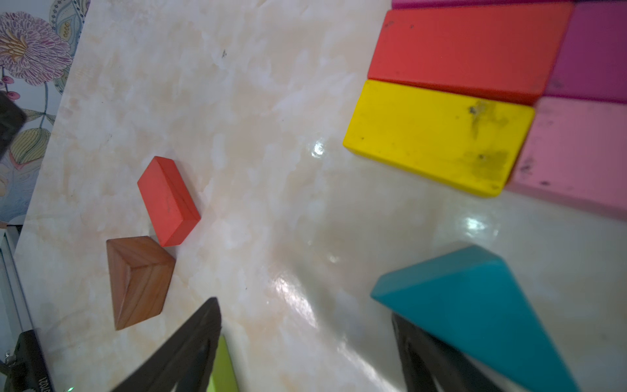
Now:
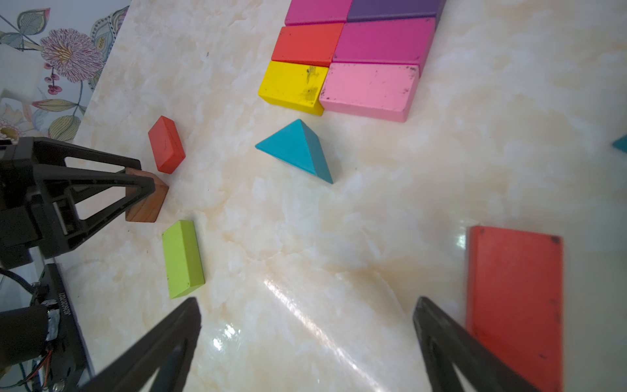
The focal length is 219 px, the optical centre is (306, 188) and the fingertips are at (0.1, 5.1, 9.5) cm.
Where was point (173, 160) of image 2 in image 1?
[182, 228]
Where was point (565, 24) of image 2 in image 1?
out of view
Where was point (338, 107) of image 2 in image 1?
[566, 199]
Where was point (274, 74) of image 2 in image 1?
[378, 109]
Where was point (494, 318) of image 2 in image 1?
out of view
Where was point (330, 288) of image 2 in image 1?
out of view
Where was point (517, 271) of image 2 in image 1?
out of view
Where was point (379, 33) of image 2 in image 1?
out of view
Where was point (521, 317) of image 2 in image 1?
out of view
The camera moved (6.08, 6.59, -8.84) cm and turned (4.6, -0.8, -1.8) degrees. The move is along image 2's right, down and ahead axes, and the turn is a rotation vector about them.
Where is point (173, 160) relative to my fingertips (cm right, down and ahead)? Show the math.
Same point in image 1: (182, 228)
Lens distortion: small
With the camera's turn undone = (182, 228) rotated by (-4.6, 0.8, 1.8) degrees = (182, 242)
Shift in y = 242 − 160 = 82 px
Pixels from centre = 242 − 188 = 54 px
Depth = (focal length × move down − pixels from centre × move ahead) ÷ shift = (219 × 6.59 − 54 × (-8.84)) ÷ 82 = (1443.21 − (-477.36)) ÷ 82 = 1920.57 ÷ 82 = 23.4 cm
Right of the camera ≈ -14.1 cm
Down from the camera ≈ -2.7 cm
Offset = (right, down, depth) − fingertips = (-14.1, -2.7, 23.4) − (0.1, 5.1, 9.5) = (-14.2, -7.8, 13.9) cm
Between the fingers? no
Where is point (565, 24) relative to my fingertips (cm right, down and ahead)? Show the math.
Same point in image 1: out of view, so can't triangulate
Depth ≈ 11.5 cm
Right of the camera ≈ 13.7 cm
Down from the camera ≈ -8.0 cm
Offset = (right, down, depth) − fingertips = (13.7, -8.0, 11.5) − (0.1, 5.1, 9.5) = (13.6, -13.1, 2.0) cm
Between the fingers? no
